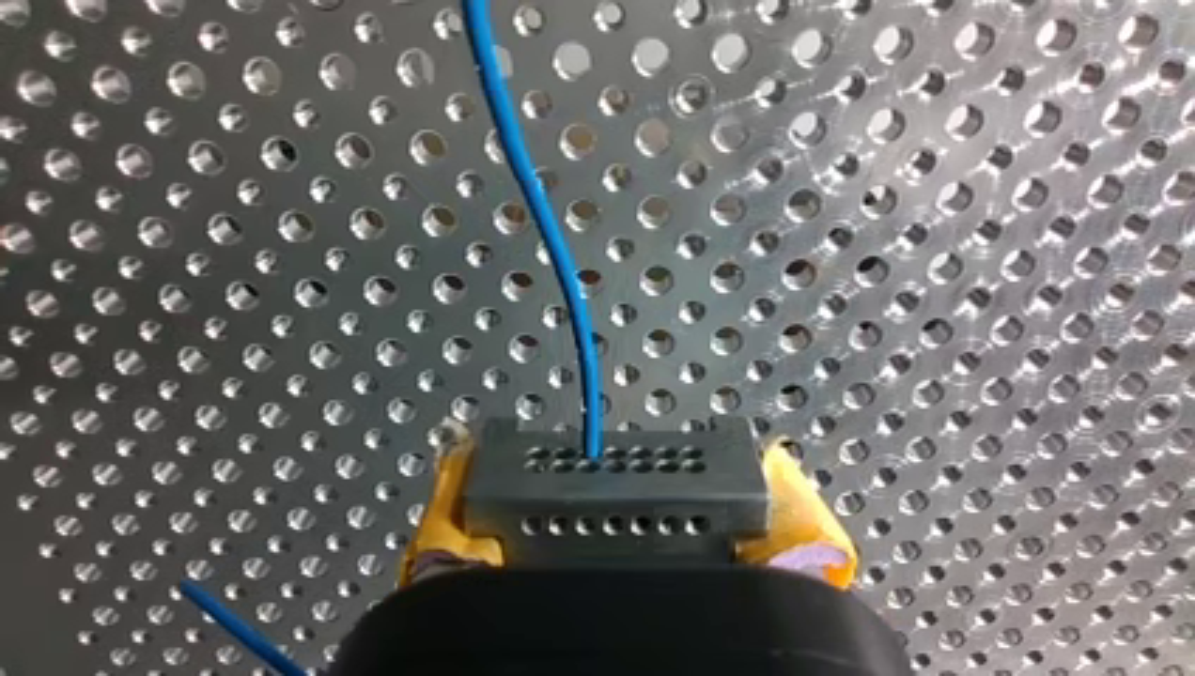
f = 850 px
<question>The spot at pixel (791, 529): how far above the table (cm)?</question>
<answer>It's 12.5cm up.</answer>
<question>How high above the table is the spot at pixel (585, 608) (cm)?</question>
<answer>Its height is 16.1cm.</answer>
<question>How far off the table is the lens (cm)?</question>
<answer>The camera is at 22.7cm.</answer>
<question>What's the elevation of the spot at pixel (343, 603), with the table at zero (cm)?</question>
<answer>It's 0.0cm up.</answer>
